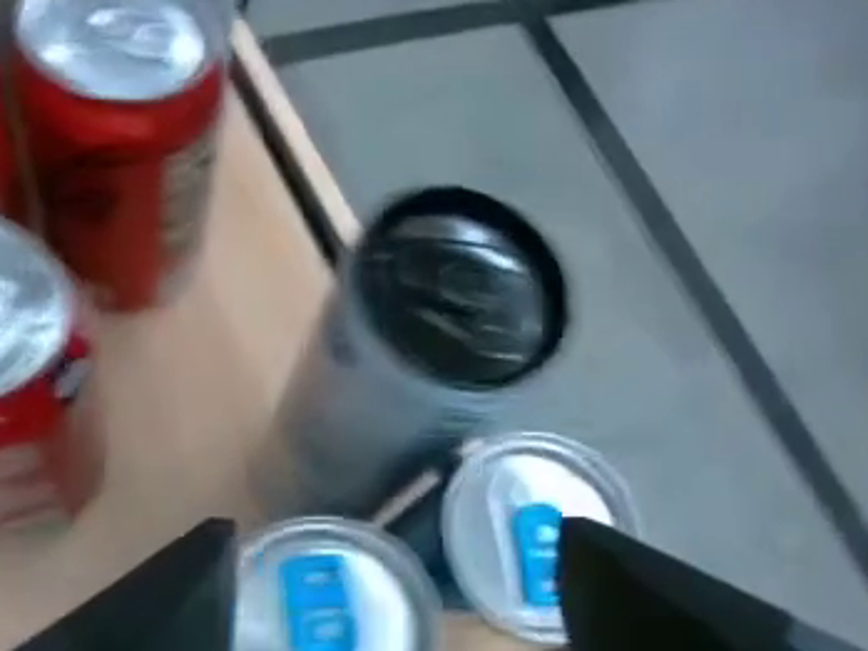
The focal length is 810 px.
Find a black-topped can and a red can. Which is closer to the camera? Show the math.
Black-topped can: at (446, 316), depth ≈ 18.7 cm
Red can: at (120, 65), depth ≈ 23.0 cm
Comparison: 18.7 < 23.0
Closer to the camera: black-topped can
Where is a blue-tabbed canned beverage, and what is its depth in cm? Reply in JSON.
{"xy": [478, 513], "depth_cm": 19.4}
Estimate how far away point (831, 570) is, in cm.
140.1
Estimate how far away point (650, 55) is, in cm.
178.4
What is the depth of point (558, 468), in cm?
20.2
